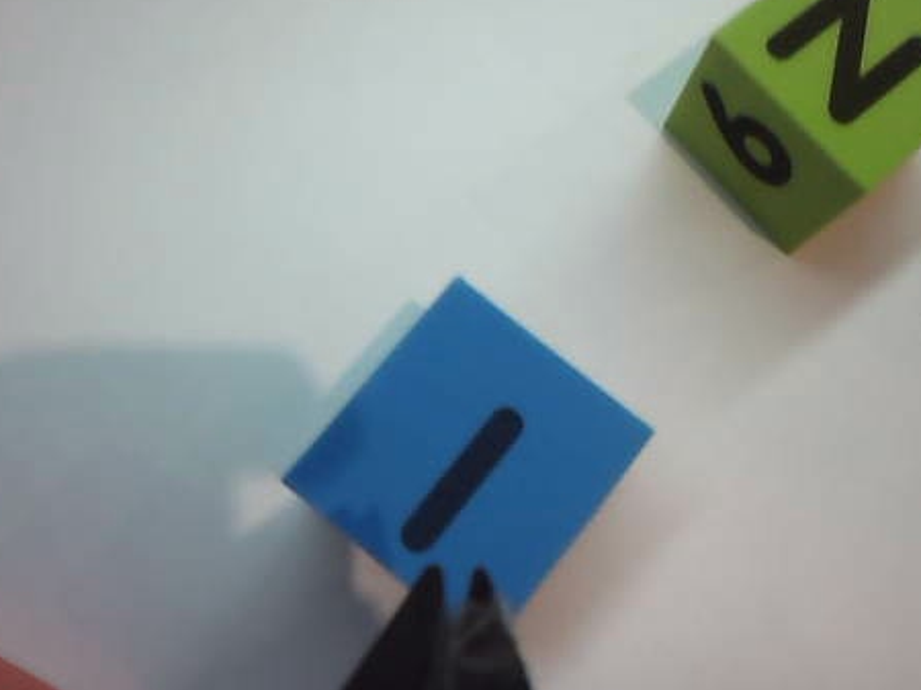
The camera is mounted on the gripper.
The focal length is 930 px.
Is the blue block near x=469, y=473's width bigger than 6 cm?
No.

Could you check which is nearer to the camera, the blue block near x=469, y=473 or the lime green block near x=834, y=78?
The blue block.

